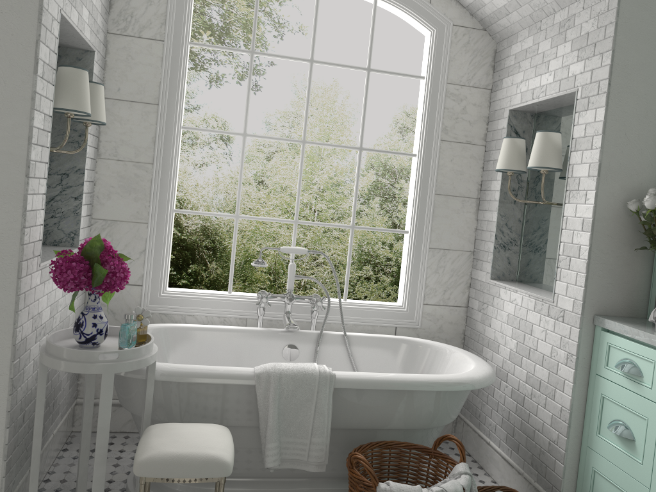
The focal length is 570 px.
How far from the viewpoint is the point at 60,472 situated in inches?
118

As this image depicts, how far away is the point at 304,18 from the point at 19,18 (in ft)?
22.7

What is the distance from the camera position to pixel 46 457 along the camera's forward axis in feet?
9.59

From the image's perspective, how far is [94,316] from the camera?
2.30 meters

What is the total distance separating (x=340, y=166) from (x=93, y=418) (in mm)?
6014

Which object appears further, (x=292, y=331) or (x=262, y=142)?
(x=262, y=142)

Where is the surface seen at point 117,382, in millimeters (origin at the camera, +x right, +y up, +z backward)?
(-992, -754, -2675)

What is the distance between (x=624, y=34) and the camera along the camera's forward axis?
106 inches

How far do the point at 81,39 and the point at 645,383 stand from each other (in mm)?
3086

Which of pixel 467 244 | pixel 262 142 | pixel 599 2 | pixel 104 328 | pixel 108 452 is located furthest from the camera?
pixel 262 142

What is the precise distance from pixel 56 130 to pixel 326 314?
1.86 meters

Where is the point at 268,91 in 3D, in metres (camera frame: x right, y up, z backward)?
(-0.90, 1.99, -8.62)

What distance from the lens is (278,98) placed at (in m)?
8.66

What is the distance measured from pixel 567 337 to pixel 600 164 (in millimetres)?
859

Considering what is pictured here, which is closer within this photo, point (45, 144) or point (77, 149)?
point (45, 144)

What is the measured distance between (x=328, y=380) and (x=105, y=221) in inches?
69.1

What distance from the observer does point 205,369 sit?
8.32ft

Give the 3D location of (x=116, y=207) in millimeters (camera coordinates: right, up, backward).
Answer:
(-1282, 90, -3448)

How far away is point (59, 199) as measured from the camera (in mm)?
3124

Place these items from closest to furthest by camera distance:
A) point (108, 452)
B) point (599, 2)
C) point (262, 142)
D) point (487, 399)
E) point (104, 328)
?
point (104, 328) → point (599, 2) → point (108, 452) → point (487, 399) → point (262, 142)

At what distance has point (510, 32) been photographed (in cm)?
365

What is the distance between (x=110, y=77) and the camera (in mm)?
3401

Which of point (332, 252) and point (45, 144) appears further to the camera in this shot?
point (332, 252)
